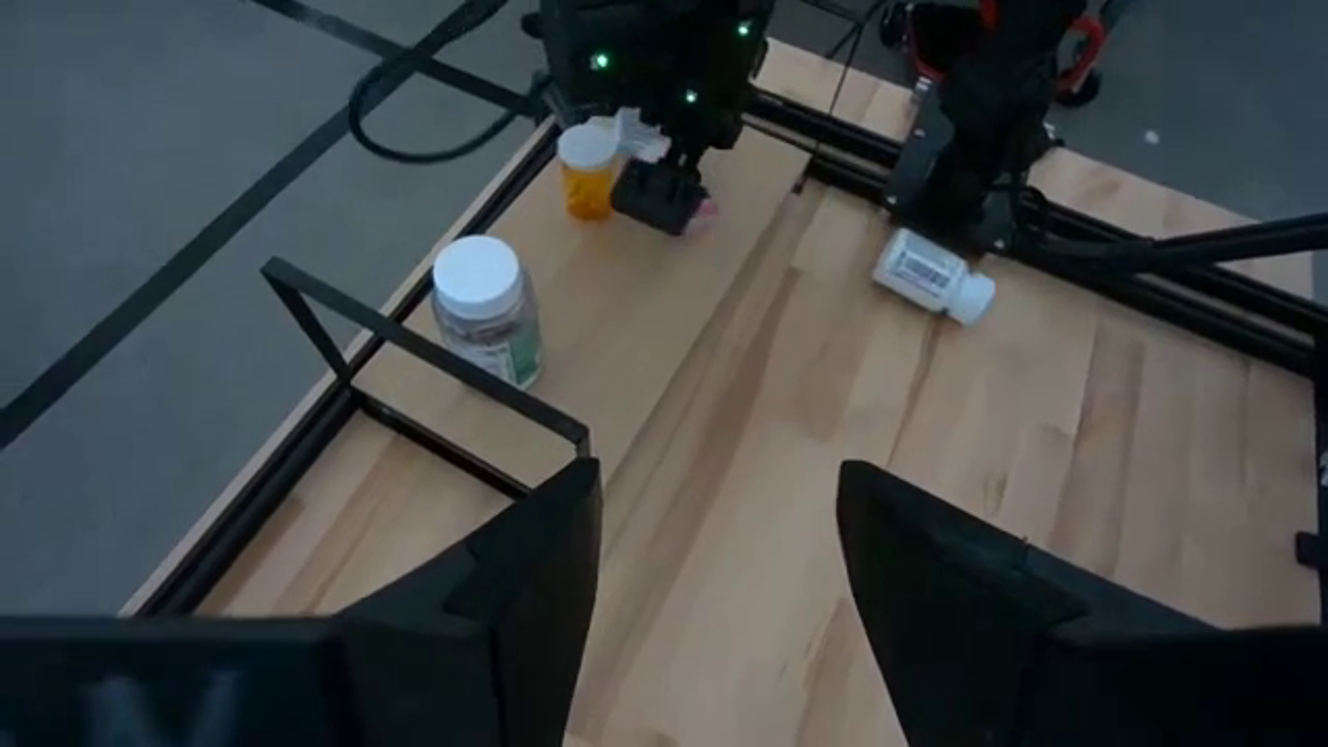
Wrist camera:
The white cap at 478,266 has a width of 49 mm.
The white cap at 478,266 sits 393 mm from the camera.
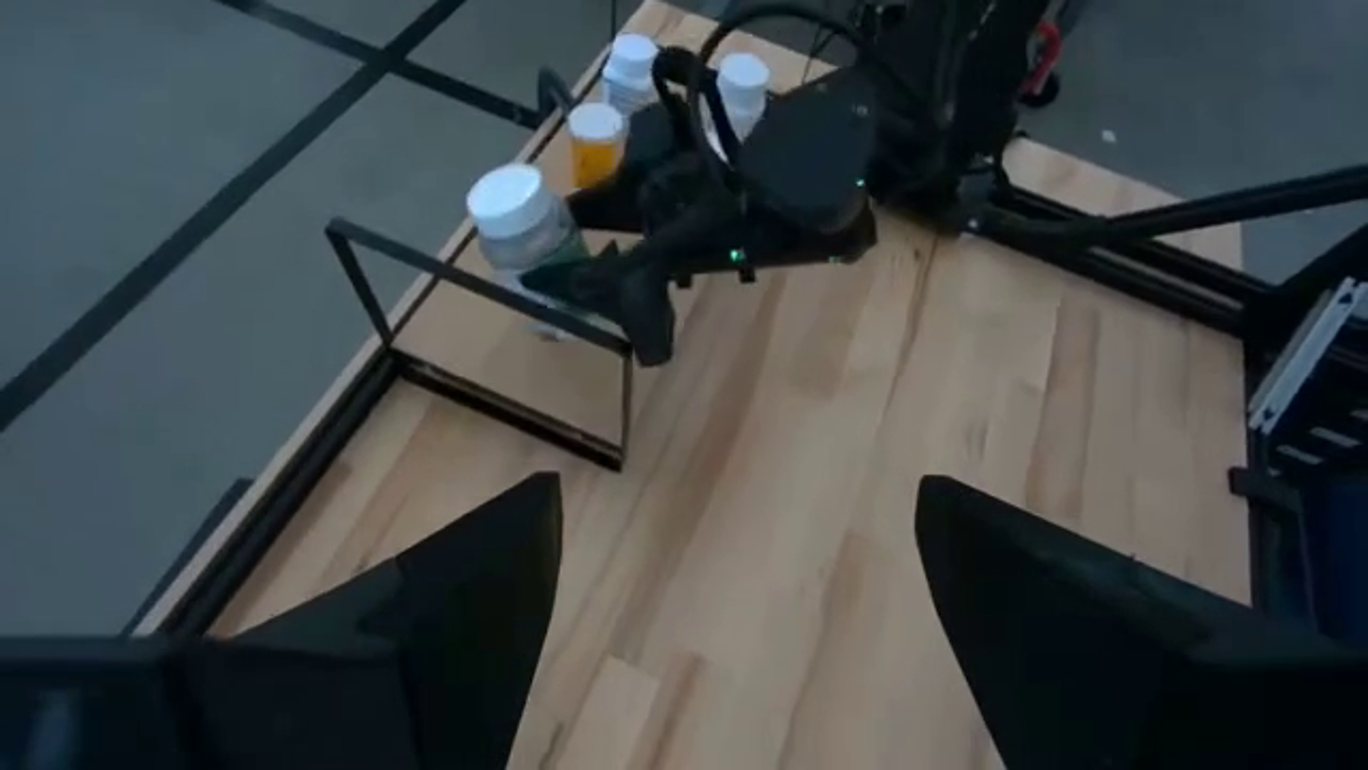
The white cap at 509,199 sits 419 mm from the camera.
